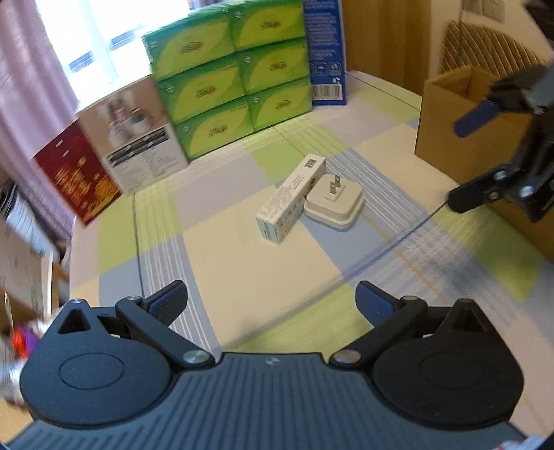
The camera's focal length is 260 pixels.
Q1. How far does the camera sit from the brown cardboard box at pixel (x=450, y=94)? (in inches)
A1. Its depth is about 9.4 in.

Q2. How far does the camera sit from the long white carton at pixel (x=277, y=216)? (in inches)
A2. Its depth is about 10.8 in.

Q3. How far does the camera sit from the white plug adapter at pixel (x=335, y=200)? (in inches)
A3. Its depth is about 11.4 in.

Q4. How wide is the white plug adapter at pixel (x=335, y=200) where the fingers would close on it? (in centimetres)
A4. Around 6.3 cm, I'd say.

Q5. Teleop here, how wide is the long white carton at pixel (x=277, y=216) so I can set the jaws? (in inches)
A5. Roughly 1.4 in.

